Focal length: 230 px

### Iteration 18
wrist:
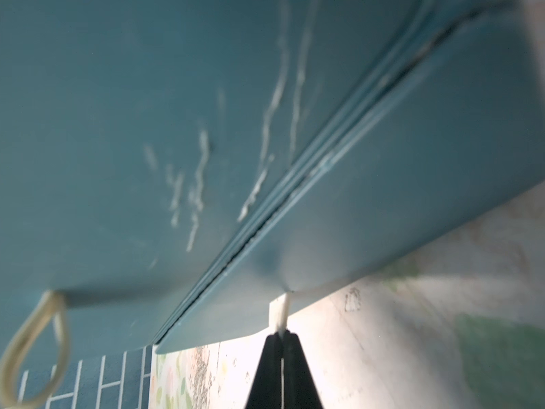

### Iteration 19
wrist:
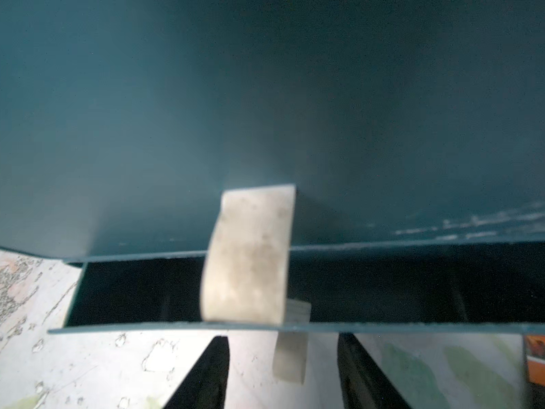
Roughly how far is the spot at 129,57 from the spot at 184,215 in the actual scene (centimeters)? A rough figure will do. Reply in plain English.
Straight-line distance, the spot at 129,57 to the spot at 184,215: 3 centimeters.
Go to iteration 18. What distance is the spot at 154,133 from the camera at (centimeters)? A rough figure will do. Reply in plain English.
The camera is separated from the spot at 154,133 by 4 centimeters.
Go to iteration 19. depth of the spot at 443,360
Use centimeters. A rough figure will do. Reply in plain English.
The spot at 443,360 has a depth from the camera of 12 centimeters.
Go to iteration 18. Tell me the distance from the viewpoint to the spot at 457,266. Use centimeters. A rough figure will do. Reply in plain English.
The estimated depth of the spot at 457,266 from the camera is 8 centimeters.
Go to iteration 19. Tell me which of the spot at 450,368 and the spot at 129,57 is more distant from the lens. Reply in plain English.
Depth comparison of the spot at 450,368 and the spot at 129,57: the farther is the spot at 450,368.
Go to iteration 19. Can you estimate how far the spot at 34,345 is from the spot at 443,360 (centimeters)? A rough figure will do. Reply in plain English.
The real-world distance between the spot at 443,360 and the spot at 34,345 is approximately 26 centimeters.
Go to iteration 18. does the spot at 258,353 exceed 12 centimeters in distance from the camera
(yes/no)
Yes
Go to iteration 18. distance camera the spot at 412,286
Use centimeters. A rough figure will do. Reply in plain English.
The spot at 412,286 appears at a camera distance of 9 centimeters.
